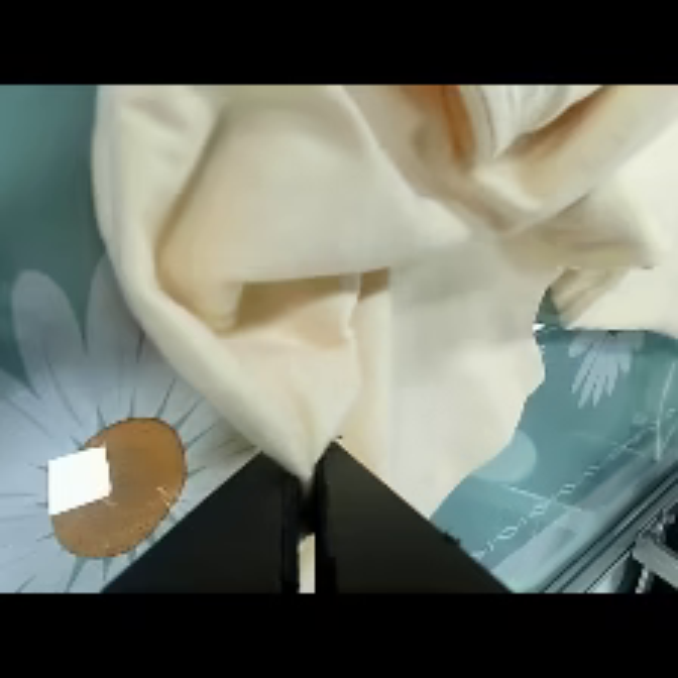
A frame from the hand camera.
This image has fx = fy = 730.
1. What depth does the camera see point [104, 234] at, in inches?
Approx. 6.1 in.
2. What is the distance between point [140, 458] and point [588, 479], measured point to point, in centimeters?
Approx. 34.2 cm.
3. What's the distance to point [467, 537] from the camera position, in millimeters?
Approx. 343 mm.
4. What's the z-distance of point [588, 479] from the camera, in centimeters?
Approx. 44.7 cm.
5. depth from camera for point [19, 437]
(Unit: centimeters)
Approx. 15.8 cm.
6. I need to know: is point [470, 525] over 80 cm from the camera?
No.
